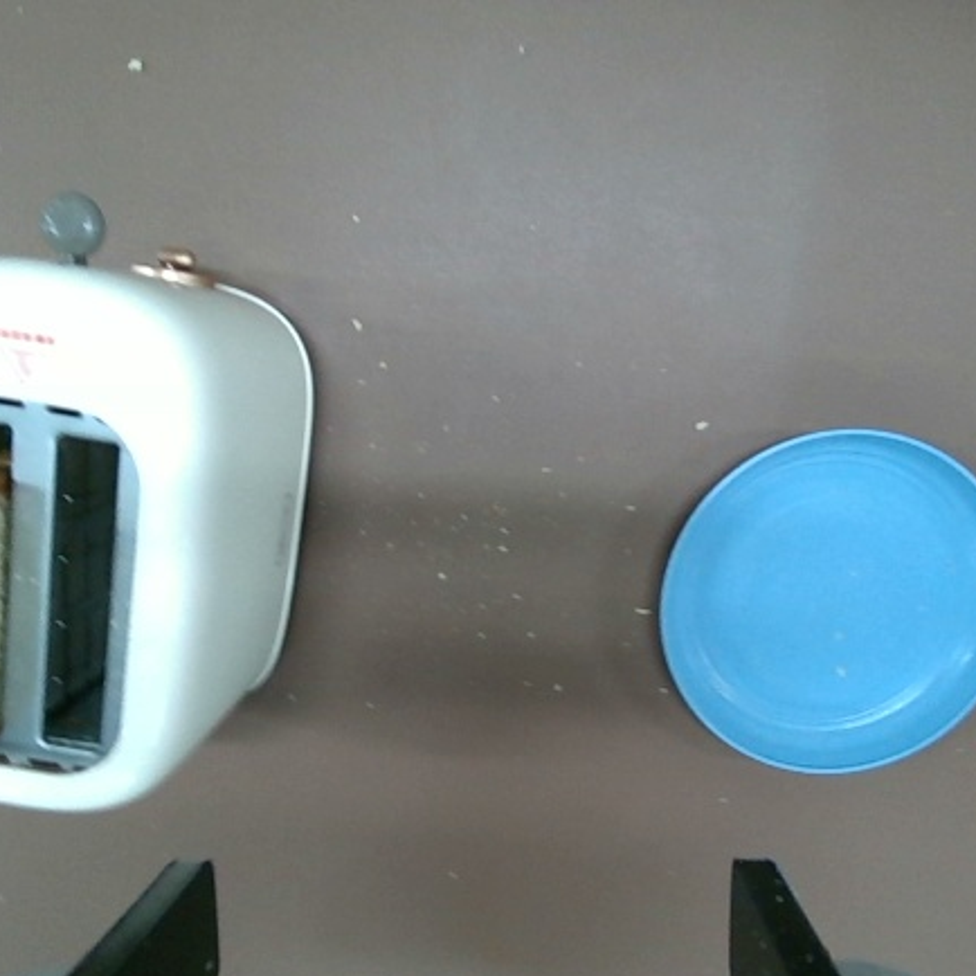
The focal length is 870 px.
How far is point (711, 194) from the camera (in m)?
0.457
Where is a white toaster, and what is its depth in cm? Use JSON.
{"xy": [196, 518], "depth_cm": 34.0}
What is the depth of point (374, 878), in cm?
54.5
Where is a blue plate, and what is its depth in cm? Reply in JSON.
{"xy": [842, 594], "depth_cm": 49.7}
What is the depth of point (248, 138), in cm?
45.1
